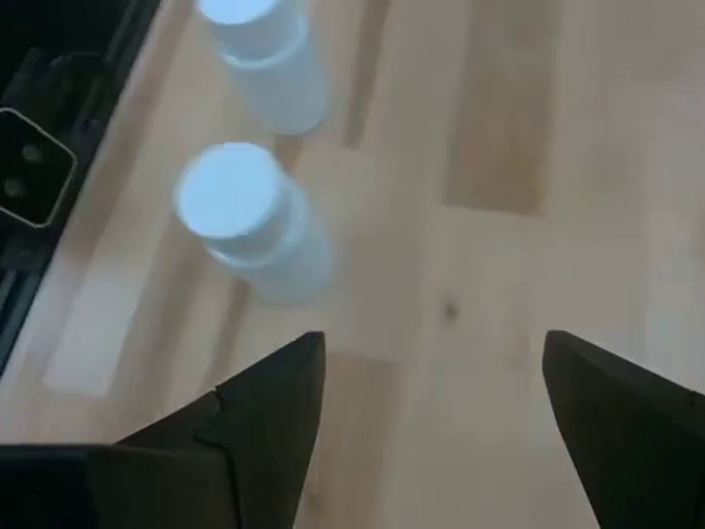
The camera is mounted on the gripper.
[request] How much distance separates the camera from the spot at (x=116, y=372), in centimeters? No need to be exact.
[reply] 22 centimeters
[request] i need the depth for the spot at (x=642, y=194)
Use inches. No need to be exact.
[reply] 8 inches
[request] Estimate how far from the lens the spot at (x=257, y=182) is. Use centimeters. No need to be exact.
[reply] 16 centimeters
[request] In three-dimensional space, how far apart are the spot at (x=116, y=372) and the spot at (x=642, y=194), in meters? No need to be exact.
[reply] 0.25 meters
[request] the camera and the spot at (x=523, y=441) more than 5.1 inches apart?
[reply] yes
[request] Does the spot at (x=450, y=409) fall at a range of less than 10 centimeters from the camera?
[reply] no
